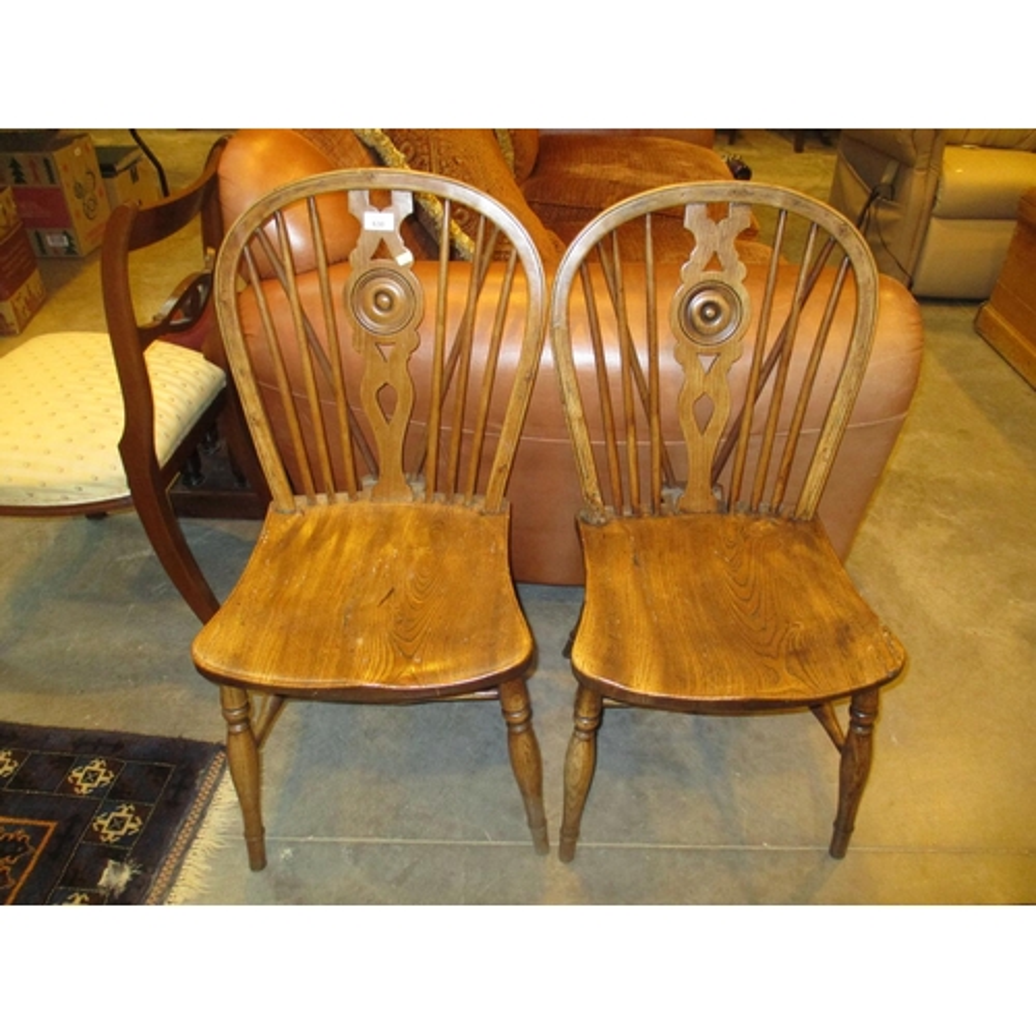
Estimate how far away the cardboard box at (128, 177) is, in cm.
351.6
